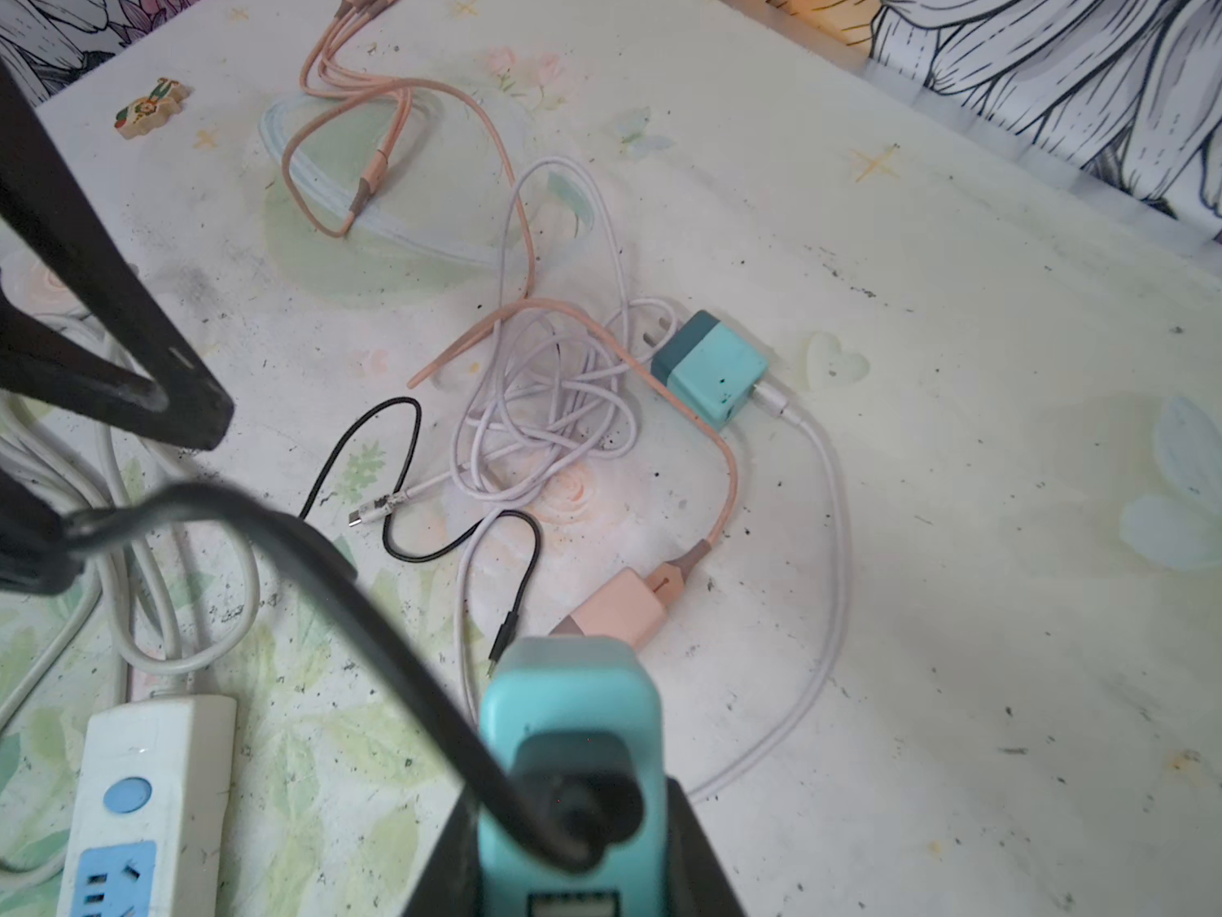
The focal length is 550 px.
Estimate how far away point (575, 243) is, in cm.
33.7
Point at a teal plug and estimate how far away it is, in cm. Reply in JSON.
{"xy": [710, 368], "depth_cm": 26.8}
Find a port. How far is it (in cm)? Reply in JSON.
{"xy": [558, 910], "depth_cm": 7.1}
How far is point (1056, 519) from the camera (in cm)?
25.3
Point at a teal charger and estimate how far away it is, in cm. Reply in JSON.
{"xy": [574, 686], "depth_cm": 7.5}
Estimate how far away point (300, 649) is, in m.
0.27
